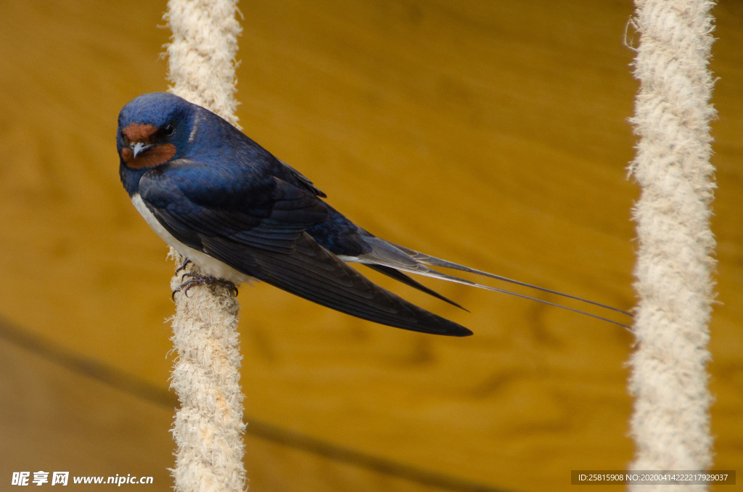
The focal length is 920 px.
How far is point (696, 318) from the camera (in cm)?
22.6
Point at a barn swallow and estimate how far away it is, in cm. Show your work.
Position in the image: (268, 218)
Edge pixels: (116, 136), (617, 323)
Size in the image = √((617 − 116)² + (323 − 136)²) = 535 px
Actual size ≈ 17.0 cm
Depth = focal length × actual size / size in the image = 920 × 17.0 / 535 = 29.2 cm
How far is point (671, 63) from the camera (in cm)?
24.0
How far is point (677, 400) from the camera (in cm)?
22.1
